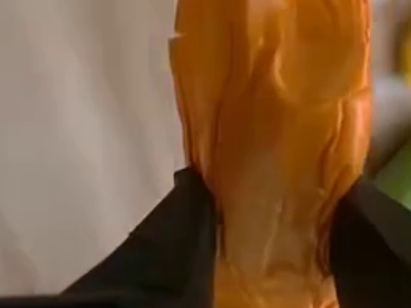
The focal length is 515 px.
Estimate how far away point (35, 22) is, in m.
0.197
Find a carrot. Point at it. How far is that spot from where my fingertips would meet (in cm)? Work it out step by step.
Where the fingertips would meet: at (283, 195), depth ≈ 10.9 cm
Carrot: at (275, 72), depth ≈ 8.6 cm
Ahead = object depth - fingertip depth = 8.6 - 10.9 = -2.3 cm
Right of the fingertips ≈ -0.3 cm
Down from the fingertips ≈ -2.4 cm
Straight-line distance = sqrt(ahead^2 + right^2 + down^2) = sqrt((-2.3)^2 + (-0.3)^2 + (-2.4)^2) = 3.3 cm
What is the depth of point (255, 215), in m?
0.091
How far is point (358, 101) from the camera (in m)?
0.089
